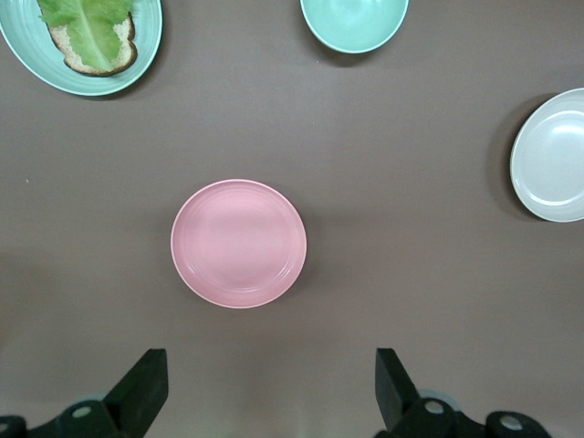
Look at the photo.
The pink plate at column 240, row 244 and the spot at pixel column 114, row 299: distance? 219mm
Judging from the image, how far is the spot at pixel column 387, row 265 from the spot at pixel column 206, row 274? 285mm
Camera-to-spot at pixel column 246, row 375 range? 597mm
